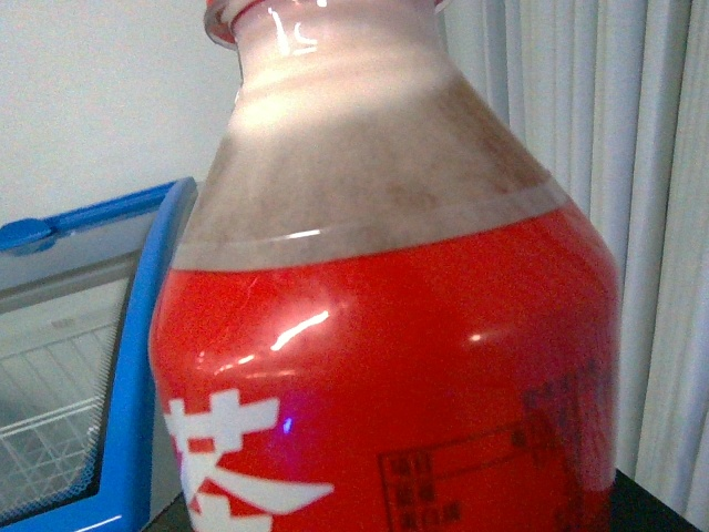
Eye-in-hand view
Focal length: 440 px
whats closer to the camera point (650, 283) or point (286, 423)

Point (286, 423) is closer.

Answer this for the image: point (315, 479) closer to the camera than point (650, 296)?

yes

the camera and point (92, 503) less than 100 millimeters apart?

no

